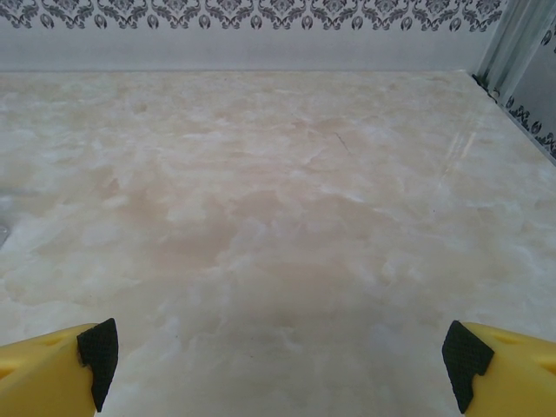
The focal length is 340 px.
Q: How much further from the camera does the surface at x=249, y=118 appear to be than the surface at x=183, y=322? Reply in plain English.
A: The gap is 145 millimeters.
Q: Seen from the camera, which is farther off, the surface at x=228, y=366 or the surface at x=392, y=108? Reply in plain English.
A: Farther: the surface at x=392, y=108
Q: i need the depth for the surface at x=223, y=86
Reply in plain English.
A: Close to 374 millimeters.
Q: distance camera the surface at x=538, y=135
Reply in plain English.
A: It's roughly 396 millimeters from the lens.
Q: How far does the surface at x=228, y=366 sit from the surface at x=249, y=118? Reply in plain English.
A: Just about 232 millimeters.
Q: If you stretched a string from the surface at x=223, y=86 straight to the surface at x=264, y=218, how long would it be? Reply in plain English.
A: About 201 millimeters apart.
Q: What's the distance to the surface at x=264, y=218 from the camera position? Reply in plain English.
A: That's 242 millimeters.
